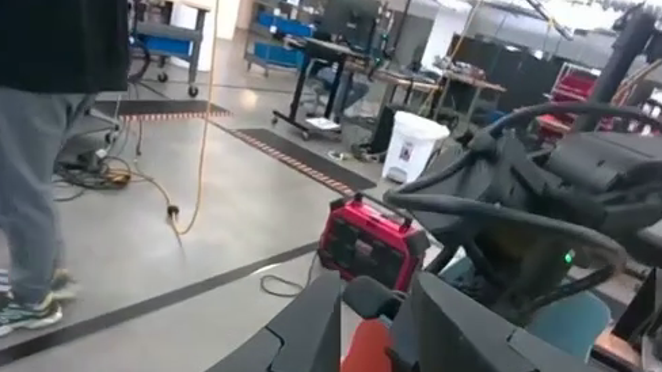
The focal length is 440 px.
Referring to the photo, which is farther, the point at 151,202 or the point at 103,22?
the point at 151,202

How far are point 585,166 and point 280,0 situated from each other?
5.845 meters

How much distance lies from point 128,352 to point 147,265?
21.31 inches

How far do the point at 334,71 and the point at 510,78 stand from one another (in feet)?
6.771

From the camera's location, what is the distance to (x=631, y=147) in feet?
1.024

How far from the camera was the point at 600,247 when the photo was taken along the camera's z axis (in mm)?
265

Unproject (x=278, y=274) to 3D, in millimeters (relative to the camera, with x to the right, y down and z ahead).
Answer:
(-259, 445, 2174)

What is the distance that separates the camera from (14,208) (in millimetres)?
1273

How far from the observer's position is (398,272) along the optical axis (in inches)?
81.81

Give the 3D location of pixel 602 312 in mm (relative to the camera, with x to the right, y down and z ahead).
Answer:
(354, 165, 552)

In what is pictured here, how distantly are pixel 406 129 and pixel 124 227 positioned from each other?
98.54 inches

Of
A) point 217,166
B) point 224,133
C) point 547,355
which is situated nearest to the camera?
point 547,355

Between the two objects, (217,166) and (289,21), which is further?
(289,21)

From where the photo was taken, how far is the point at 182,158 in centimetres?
322.4

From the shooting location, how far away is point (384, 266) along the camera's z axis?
211.9 centimetres

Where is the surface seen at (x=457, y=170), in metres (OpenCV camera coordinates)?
(0.081, -0.010, 0.279)

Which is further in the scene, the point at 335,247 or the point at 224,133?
the point at 224,133

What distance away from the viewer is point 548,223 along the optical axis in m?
0.265

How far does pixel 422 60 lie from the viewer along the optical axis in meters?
5.346

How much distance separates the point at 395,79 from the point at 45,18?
13.477ft

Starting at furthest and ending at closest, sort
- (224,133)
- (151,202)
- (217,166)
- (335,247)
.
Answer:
(224,133) > (217,166) > (151,202) > (335,247)

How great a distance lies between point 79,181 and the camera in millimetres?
2507

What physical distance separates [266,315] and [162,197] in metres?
1.137
